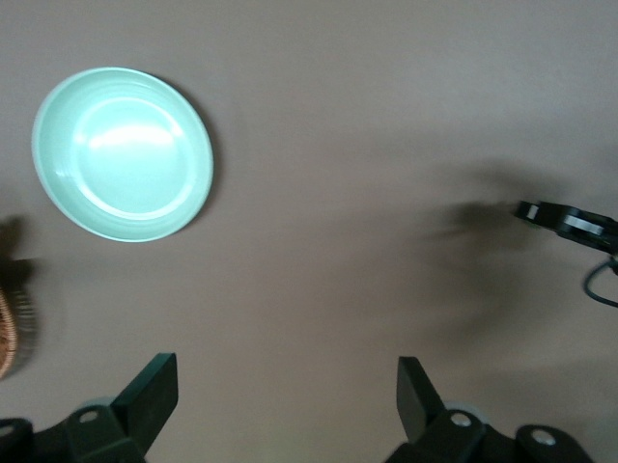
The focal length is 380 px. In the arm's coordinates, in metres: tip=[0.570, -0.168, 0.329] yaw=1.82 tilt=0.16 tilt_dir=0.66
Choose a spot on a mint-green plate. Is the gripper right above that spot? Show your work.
Mint-green plate: pixel (123, 151)
Going straight down, the gripper lands at: (286, 223)
Offset right in the picture ≈ -0.192 m
Offset up in the picture ≈ 0.095 m
Picture right, in the arm's axes = (cos(yaw), sin(yaw)) = (cos(1.82), sin(1.82)) = (-0.247, 0.969)
Picture up, in the arm's axes = (-sin(yaw), cos(yaw)) = (-0.969, -0.247)
Move = offset right × picture right + offset up × picture up = -0.192 × (-0.247, 0.969) + 0.095 × (-0.969, -0.247) = (-0.045, -0.210) m
New position = tip + move = (0.570, -0.168) + (-0.045, -0.210) = (0.525, -0.378) m
Length of the move = √((-0.045)² + (-0.210)²) = 0.215 m
Lined up (within 0.02 m)? 0.215 ≥ 0.02, so no
